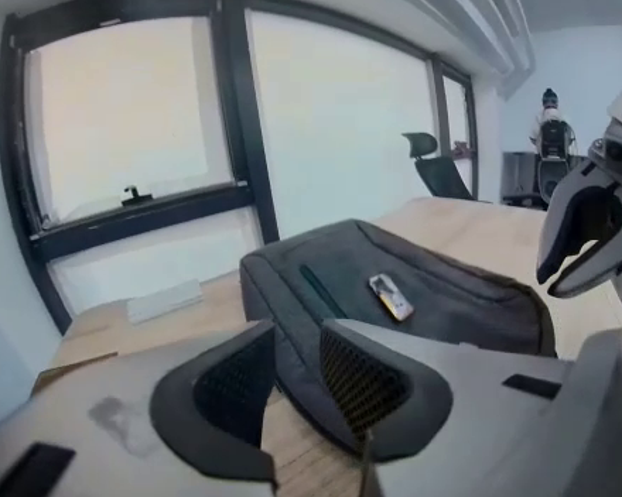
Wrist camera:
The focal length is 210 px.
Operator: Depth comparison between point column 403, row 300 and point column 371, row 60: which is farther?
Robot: point column 371, row 60
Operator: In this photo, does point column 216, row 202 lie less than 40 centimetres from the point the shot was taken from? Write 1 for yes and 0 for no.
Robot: 0
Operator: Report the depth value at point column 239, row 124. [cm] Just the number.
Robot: 66.0
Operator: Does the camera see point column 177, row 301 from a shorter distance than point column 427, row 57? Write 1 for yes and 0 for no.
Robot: 1
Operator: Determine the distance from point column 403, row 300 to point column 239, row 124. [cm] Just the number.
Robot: 74.4
